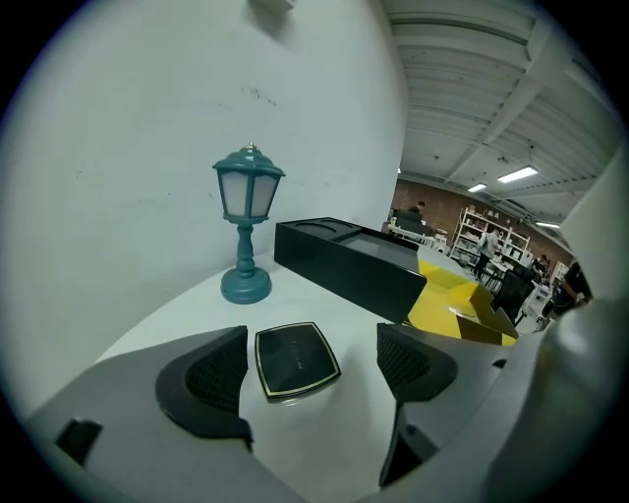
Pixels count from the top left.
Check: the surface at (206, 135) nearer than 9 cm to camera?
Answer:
No.
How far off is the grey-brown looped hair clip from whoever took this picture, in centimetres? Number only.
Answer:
No grey-brown looped hair clip in this image.
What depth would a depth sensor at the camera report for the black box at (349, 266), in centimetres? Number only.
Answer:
20.6
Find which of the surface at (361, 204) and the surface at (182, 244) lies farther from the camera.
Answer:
surface at (361, 204)
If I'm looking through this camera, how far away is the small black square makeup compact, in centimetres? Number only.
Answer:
11.1
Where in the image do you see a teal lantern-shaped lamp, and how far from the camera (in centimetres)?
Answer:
(247, 233), 17.0 cm
